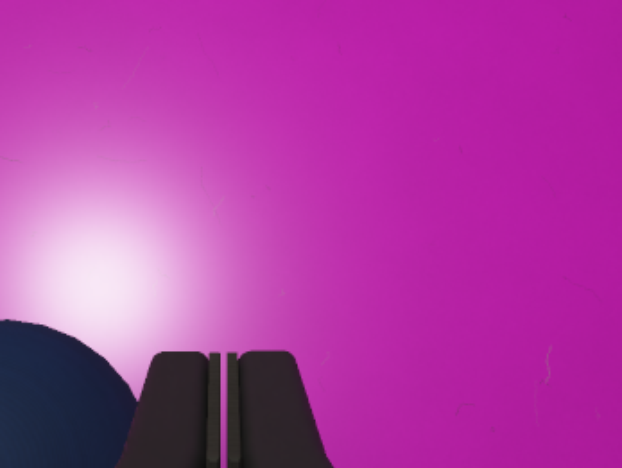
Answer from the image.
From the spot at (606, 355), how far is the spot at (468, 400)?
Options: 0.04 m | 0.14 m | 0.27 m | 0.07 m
0.04 m
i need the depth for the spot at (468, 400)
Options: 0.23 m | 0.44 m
0.23 m
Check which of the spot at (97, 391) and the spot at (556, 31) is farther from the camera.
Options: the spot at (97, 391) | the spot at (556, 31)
the spot at (556, 31)
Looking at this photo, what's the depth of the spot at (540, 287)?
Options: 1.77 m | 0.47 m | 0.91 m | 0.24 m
0.24 m
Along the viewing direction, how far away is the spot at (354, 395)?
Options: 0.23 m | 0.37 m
0.23 m
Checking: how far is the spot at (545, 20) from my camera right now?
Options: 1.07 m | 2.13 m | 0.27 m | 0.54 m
0.27 m
